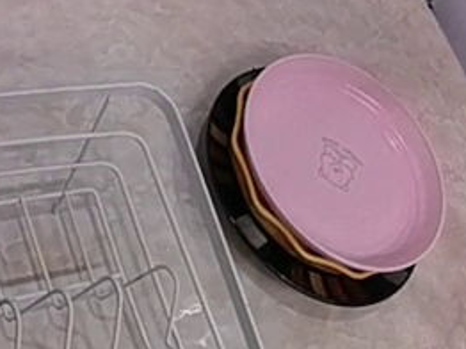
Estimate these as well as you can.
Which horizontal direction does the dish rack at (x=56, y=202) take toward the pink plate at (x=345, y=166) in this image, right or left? right
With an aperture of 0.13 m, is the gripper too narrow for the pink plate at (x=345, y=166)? yes
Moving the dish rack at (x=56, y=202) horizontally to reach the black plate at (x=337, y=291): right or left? right
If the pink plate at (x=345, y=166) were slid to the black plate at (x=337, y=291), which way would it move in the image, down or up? down
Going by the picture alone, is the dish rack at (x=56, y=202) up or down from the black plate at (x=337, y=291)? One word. up
